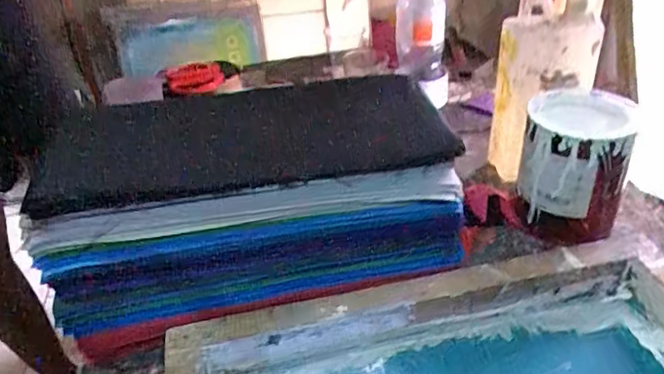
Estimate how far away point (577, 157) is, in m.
0.556
